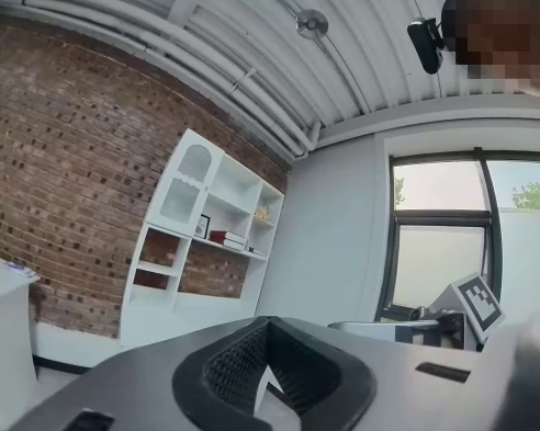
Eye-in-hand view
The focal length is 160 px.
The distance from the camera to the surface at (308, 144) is 173 centimeters.
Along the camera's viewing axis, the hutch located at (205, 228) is 128 centimeters out.
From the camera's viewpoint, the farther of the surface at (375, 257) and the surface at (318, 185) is the surface at (318, 185).
